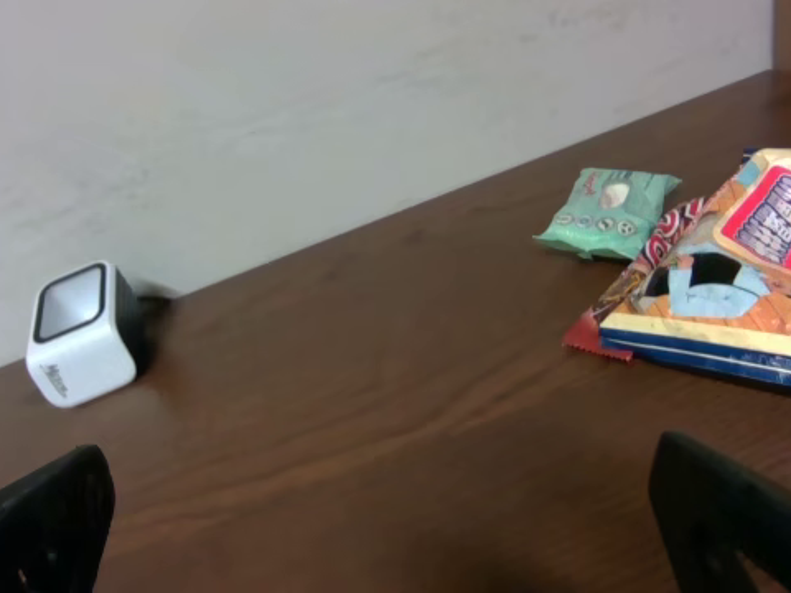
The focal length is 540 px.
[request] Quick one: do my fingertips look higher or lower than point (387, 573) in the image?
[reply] higher
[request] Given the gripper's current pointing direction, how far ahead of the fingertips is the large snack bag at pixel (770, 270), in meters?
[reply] 0.185
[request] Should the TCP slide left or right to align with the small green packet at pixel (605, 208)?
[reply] right
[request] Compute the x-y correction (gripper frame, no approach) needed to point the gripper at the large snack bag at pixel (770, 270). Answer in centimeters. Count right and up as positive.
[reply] (20.7, -3.2)
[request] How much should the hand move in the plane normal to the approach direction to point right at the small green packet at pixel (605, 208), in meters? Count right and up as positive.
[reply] (0.182, -0.040)
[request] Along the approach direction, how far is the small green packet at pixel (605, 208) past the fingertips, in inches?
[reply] 13.2
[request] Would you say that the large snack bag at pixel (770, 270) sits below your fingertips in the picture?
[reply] no
